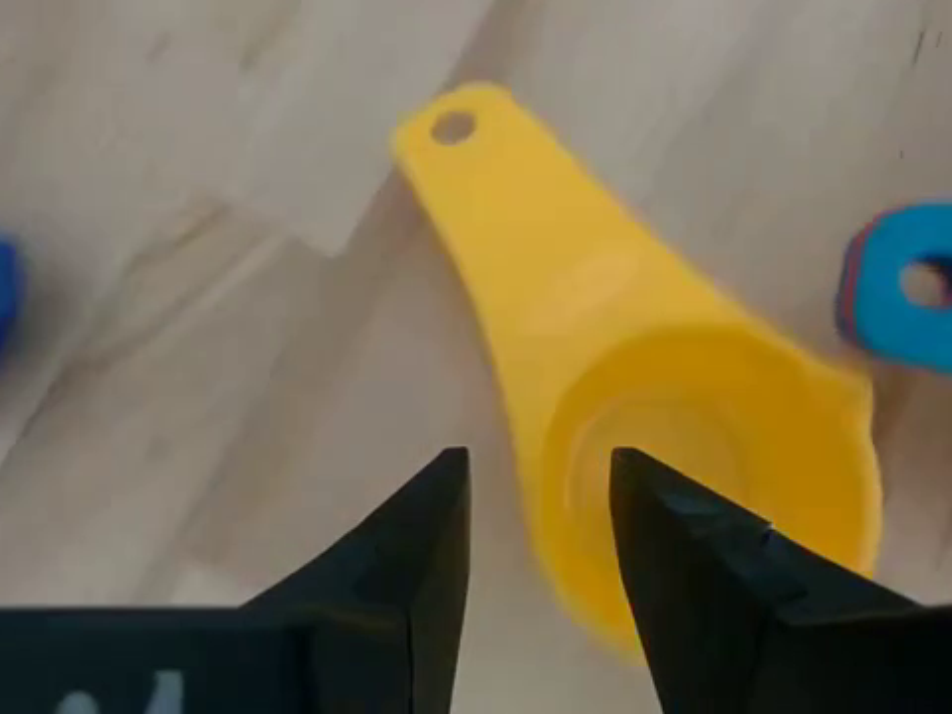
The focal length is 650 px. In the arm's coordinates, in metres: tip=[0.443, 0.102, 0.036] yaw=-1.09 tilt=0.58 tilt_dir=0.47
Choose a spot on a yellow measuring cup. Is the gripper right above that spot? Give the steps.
Yellow measuring cup: at (639, 365)
Spot straight below the gripper: (544, 472)
Gap right in the picture ≈ 0.019 m
Gap up in the picture ≈ 0.022 m
Picture right, in the arm's axes = (cos(yaw), sin(yaw)) = (cos(-1.09), sin(-1.09)) = (0.462, -0.887)
Picture up, in the arm's axes = (-sin(yaw), cos(yaw)) = (0.887, 0.462)
Move = gap right × picture right + gap up × picture up = 0.019 × (0.462, -0.887) + 0.022 × (0.887, 0.462) = (0.028, -0.007) m
New position = tip + move = (0.443, 0.102) + (0.028, -0.007) = (0.471, 0.095) m
Length of the move = √(0.028² + (-0.007)²) = 0.029 m
Lined up (within 0.02 m)? 0.029 ≥ 0.02, so no
